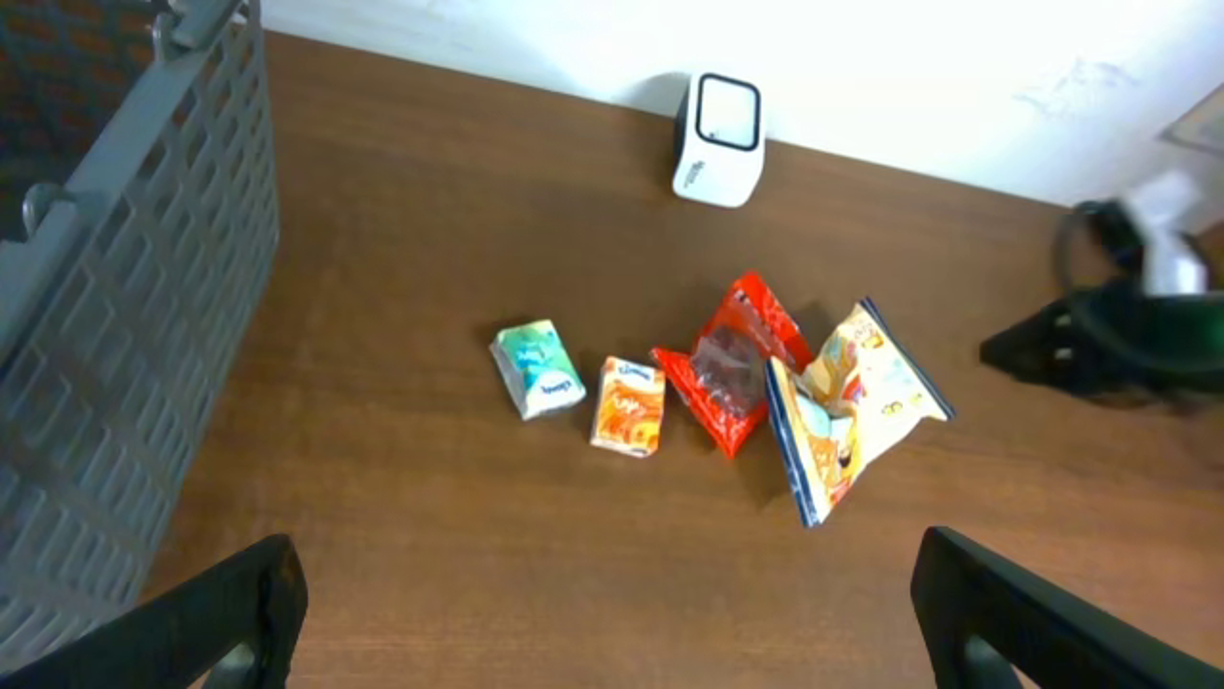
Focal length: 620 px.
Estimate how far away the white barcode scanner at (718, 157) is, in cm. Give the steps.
Actual size ≈ 13.3 cm
Edges: (717, 203), (721, 77)
Apparent size = √((721 - 717)² + (203 - 77)²) = 126 px
Distance from the camera = focal length · actual size / apparent size = 620 · 13.3 / 126 = 65.4 cm
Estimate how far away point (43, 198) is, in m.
0.20
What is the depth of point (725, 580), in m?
0.48
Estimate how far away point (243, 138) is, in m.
0.36
